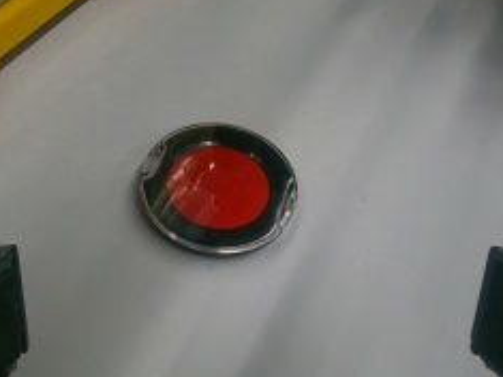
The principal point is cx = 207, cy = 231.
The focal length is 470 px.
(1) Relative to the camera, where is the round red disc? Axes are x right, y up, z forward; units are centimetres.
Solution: (0.5, 1.8, 18.7)
